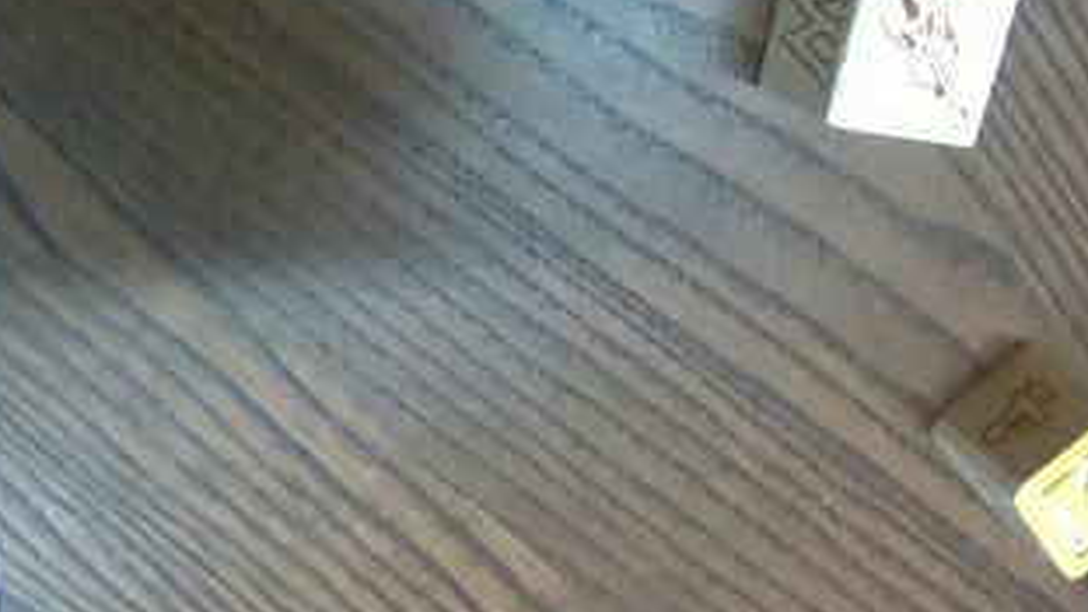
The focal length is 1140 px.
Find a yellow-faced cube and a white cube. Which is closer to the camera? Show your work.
Yellow-faced cube: at (1044, 442), depth ≈ 22.8 cm
White cube: at (886, 40), depth ≈ 18.7 cm
Compare the depths: 18.7 < 22.8
Closer: white cube
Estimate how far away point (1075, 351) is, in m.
0.256
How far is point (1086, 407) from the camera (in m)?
0.229
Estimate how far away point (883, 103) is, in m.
0.190
